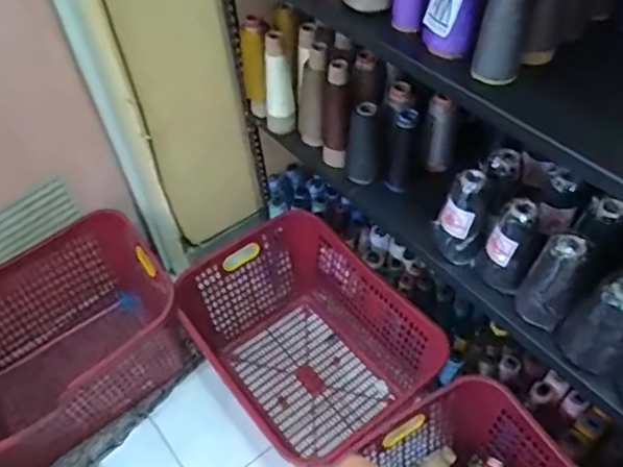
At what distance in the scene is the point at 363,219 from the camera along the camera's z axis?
148.9cm

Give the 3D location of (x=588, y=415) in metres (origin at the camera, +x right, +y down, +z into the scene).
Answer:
(0.553, 0.364, 1.169)

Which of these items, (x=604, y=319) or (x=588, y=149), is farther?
(x=588, y=149)

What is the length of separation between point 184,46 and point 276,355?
80.7 centimetres

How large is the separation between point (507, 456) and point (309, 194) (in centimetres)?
81.1

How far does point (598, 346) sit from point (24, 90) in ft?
3.28

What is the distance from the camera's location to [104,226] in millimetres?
1440

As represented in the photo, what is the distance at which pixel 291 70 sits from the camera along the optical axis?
119.1 centimetres

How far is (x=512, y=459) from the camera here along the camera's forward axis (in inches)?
45.60

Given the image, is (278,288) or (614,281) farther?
(278,288)

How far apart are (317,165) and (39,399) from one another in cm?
97.7

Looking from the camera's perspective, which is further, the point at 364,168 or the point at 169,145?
the point at 169,145

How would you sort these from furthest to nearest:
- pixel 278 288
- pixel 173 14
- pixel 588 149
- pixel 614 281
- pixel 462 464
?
pixel 278 288, pixel 173 14, pixel 462 464, pixel 588 149, pixel 614 281

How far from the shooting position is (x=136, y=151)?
1337mm

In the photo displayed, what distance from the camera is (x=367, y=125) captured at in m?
1.16

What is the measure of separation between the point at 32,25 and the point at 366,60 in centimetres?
57.8

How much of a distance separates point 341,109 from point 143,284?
2.590 ft

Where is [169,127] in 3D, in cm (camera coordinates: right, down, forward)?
(-37.8, -28.2, 155.6)

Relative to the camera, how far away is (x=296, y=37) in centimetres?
117.6

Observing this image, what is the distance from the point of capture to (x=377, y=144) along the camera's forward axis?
117.2 centimetres

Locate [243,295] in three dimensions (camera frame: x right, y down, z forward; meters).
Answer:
(-0.171, 0.157, 1.473)

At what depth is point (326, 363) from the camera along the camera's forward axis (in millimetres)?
1482

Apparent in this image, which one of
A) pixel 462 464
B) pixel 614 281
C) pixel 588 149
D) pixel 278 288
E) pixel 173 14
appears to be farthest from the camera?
pixel 278 288
